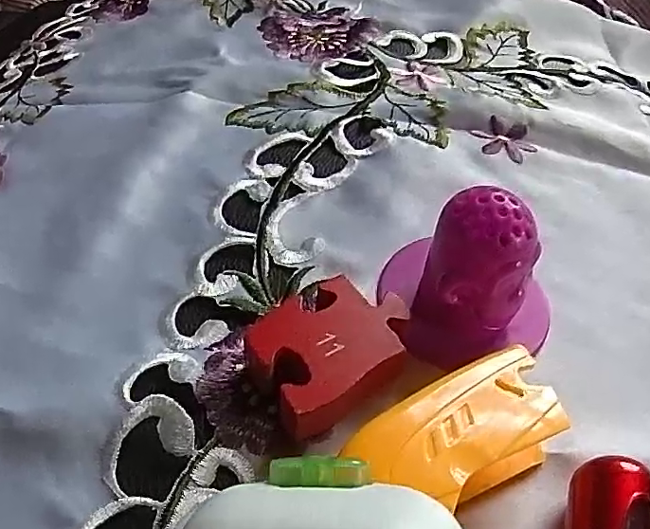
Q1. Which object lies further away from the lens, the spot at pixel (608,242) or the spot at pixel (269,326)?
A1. the spot at pixel (608,242)

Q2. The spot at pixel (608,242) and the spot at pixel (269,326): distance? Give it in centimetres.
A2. 13.8 centimetres

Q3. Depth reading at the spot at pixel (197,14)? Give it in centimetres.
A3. 32.1 centimetres

